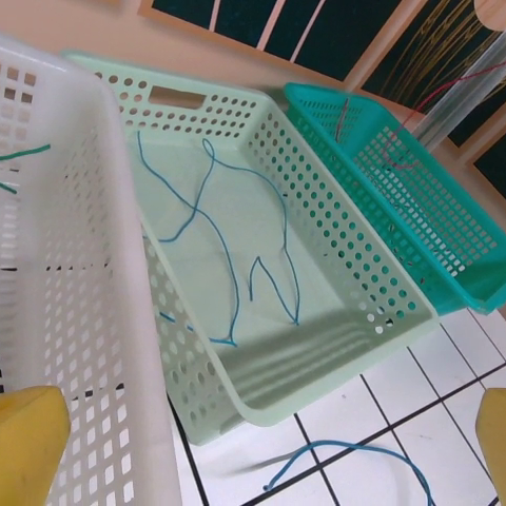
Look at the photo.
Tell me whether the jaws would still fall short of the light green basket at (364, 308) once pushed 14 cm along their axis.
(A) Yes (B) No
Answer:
(A)
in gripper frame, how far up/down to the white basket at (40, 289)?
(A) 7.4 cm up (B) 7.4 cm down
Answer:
(B)
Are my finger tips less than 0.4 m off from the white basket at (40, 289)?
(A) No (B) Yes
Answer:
(B)
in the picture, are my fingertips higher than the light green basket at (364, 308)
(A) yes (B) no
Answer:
(B)
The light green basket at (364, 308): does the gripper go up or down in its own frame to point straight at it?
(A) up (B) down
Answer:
(B)
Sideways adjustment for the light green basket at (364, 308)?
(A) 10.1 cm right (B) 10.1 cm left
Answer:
(A)
